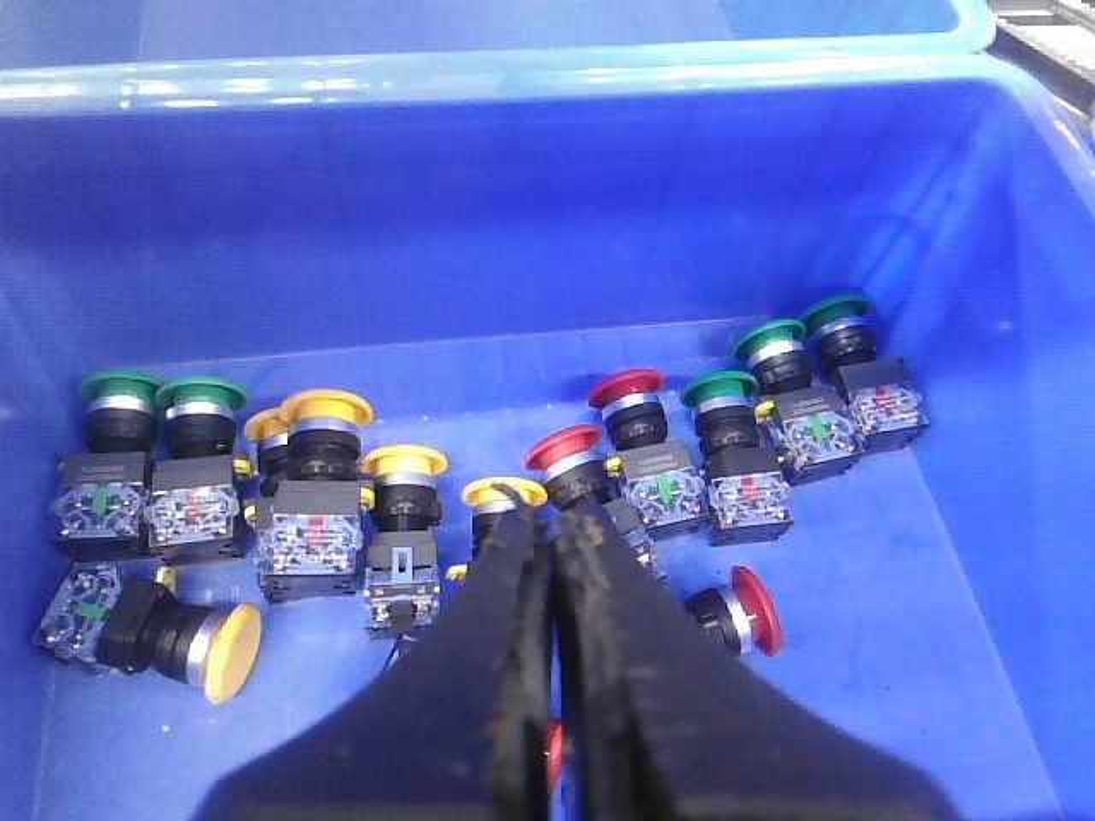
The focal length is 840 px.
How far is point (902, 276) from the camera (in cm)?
41.4
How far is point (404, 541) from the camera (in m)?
0.346
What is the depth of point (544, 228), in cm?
36.8
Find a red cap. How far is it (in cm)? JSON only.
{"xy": [640, 380], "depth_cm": 39.4}
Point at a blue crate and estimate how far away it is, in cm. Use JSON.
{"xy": [462, 260], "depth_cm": 37.8}
